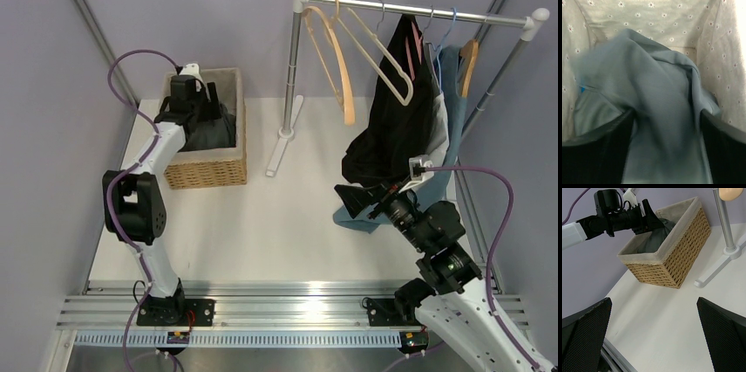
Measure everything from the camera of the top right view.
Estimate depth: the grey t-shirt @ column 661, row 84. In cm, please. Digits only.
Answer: 14.6
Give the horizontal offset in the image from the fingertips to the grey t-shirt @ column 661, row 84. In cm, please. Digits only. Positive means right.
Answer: -0.6
